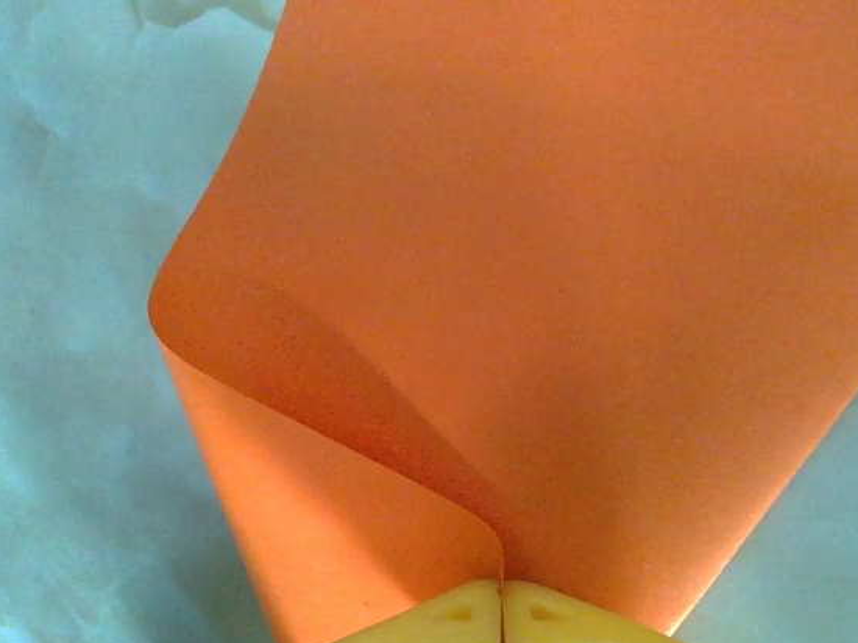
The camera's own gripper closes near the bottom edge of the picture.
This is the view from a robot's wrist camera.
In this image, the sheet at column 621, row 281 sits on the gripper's right.
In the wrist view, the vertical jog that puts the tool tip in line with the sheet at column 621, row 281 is 0.050 meters up.
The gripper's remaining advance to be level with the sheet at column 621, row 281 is 0.008 meters.
